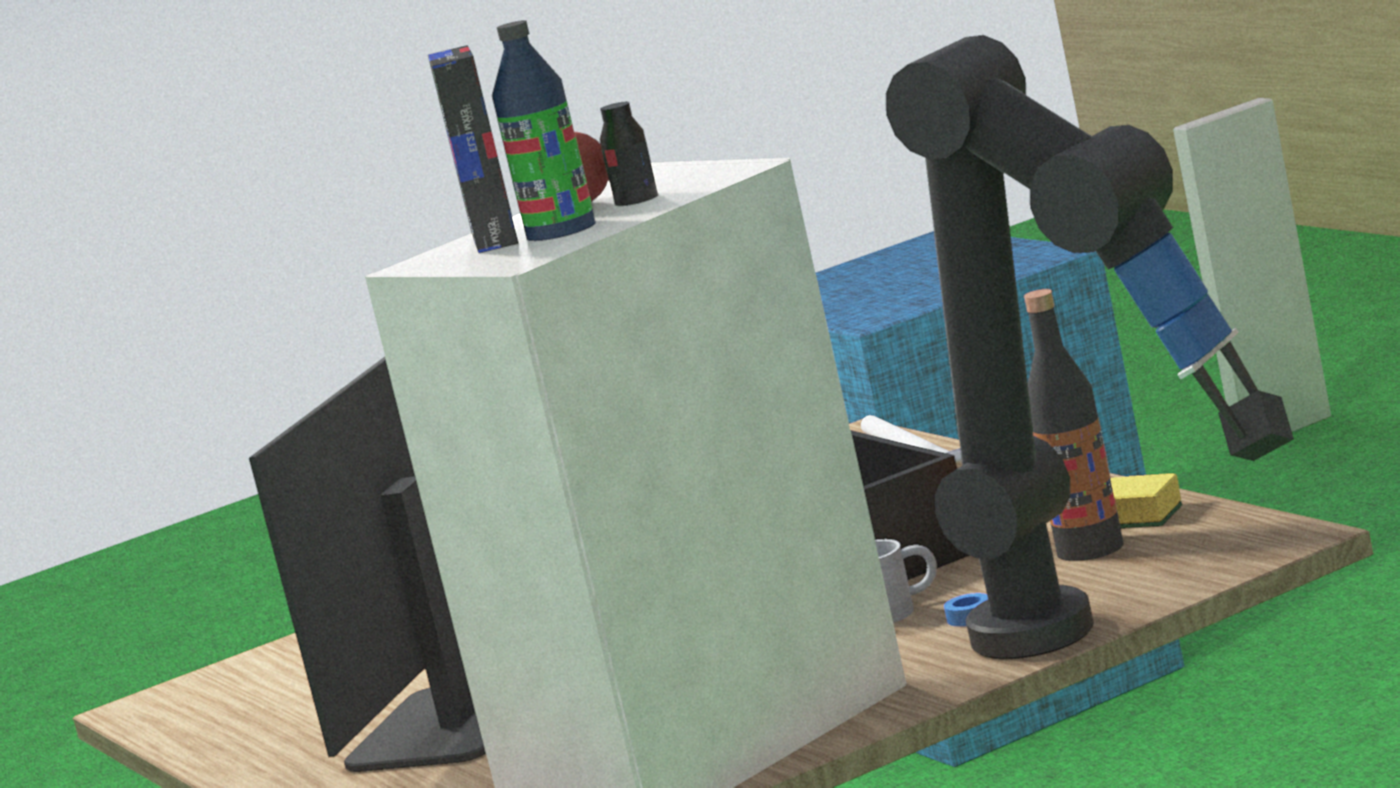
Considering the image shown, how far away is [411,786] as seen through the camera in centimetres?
363.7

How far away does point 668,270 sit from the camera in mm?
3346

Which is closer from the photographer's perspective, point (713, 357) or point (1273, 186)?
point (713, 357)

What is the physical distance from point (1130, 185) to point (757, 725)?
0.647m

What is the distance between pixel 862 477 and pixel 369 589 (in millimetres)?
729

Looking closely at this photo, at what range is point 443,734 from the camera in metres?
3.743

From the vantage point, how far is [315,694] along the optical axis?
352.1 centimetres

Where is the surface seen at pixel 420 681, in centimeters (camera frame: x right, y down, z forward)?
(-32.0, 32.9, 397.2)

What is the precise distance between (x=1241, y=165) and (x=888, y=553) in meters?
3.363

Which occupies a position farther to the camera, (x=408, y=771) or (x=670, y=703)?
(x=408, y=771)

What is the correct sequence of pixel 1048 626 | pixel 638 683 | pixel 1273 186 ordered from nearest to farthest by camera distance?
pixel 638 683 → pixel 1048 626 → pixel 1273 186

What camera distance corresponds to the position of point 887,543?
12.581ft

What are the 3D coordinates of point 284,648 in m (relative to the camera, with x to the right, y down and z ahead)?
(-0.505, 0.309, 4.216)

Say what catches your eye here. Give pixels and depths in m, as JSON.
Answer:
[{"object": "box", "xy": [473, 148], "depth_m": 3.328}, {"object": "block", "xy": [1258, 426], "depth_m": 3.374}]

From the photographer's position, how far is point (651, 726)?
131.67 inches

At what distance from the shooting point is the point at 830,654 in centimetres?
351.6

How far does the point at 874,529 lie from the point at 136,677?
3.720 meters

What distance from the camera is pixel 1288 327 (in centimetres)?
712.4
